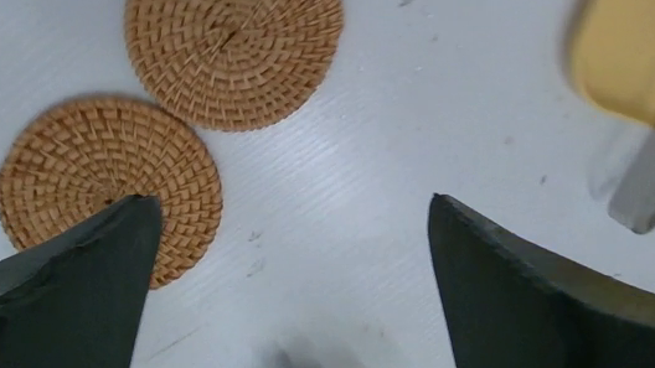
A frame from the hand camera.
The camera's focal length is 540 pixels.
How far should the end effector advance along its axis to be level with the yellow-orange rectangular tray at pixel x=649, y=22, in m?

About 0.146m.

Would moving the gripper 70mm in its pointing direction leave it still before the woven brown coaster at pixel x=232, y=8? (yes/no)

Yes.

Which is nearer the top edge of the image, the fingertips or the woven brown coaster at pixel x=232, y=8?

The woven brown coaster at pixel x=232, y=8.

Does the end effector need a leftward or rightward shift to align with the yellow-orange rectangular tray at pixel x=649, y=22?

Right.

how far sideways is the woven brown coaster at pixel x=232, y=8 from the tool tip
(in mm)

Left: 28mm.

